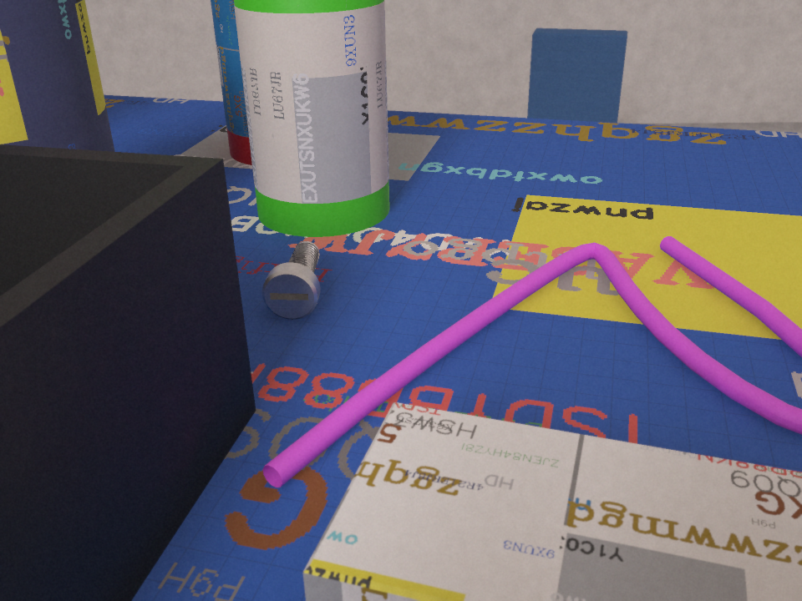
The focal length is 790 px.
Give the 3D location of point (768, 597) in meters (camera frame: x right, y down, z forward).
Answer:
(0.056, 0.046, 0.121)

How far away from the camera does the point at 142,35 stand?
10.681 ft

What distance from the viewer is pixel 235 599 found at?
0.549ft

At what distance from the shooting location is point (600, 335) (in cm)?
25.9

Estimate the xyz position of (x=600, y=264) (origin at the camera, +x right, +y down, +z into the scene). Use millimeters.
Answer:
(75, -14, 298)

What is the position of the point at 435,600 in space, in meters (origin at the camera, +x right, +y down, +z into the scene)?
(0.005, 0.047, 0.122)

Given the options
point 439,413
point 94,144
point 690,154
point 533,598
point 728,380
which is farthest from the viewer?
point 690,154

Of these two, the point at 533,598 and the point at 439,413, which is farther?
the point at 439,413

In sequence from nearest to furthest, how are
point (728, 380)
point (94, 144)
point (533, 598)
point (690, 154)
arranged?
point (533, 598) < point (728, 380) < point (94, 144) < point (690, 154)

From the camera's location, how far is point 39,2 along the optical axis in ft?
0.787

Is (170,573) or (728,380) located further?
(728,380)

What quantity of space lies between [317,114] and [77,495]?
0.644ft

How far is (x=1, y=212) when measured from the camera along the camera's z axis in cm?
20.4

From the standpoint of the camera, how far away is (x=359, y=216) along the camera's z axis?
0.333 metres

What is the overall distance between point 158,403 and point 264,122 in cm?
17.2

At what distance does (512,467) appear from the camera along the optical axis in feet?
0.486

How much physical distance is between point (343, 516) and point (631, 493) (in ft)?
0.169

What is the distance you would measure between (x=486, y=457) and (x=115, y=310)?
76 millimetres

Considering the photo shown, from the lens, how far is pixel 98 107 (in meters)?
0.273

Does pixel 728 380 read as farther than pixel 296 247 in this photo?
No

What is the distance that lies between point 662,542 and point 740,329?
0.490ft

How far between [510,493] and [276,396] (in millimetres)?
106

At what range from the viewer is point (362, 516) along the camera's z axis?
0.452 ft
